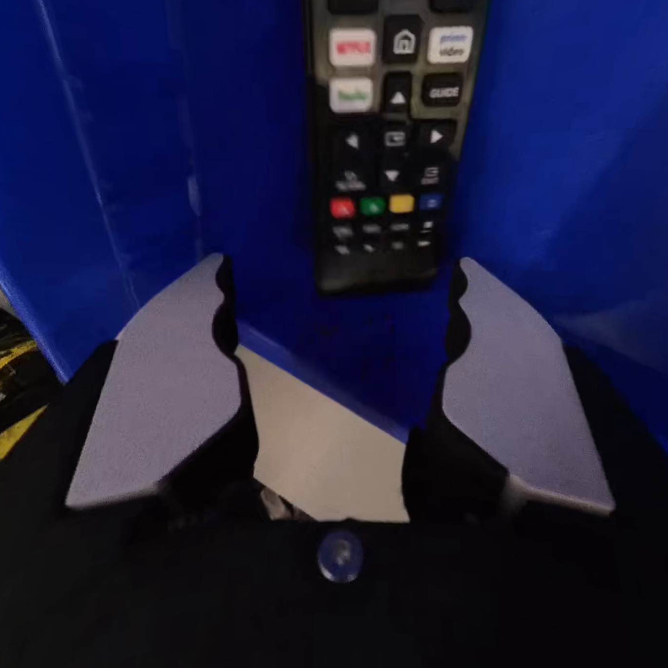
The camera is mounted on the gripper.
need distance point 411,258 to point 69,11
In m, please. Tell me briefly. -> Estimated: 0.105m.
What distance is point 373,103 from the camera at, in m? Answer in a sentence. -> Its depth is about 0.092m.
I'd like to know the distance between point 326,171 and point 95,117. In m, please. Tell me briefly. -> Roughly 0.055m in a straight line.
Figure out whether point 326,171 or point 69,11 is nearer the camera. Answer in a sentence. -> That's point 69,11.
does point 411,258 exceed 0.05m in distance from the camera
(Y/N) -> Y
